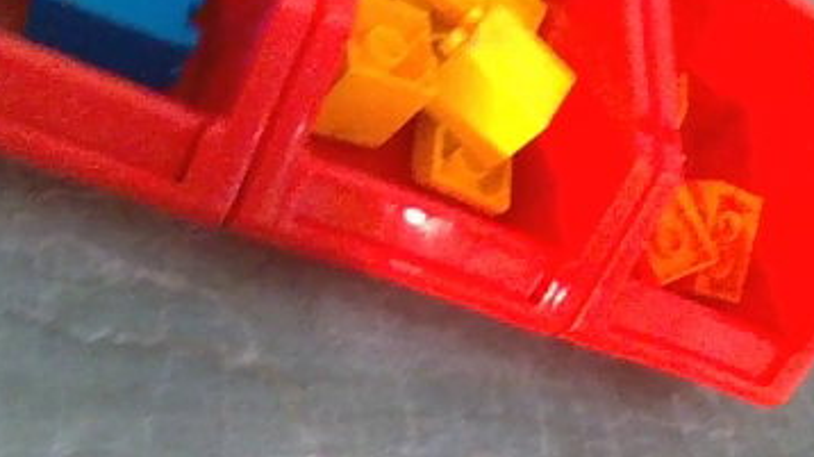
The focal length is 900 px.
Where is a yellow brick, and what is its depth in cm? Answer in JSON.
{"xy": [389, 78], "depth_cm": 28.2}
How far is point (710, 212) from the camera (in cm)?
37.5
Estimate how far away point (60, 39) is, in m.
0.250
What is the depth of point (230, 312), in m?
0.274
